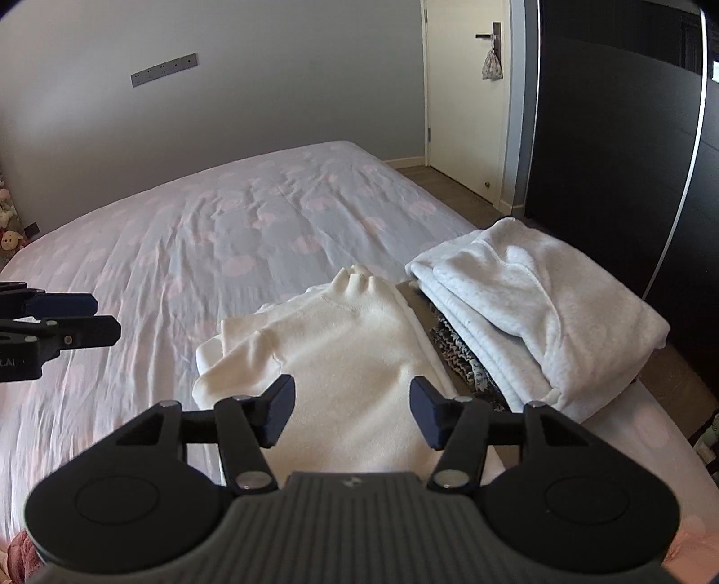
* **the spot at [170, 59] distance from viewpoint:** 134.7 centimeters
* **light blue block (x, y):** not visible
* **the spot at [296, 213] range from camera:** 85.5 centimeters
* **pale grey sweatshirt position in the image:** [539, 306]
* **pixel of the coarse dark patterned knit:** [454, 354]
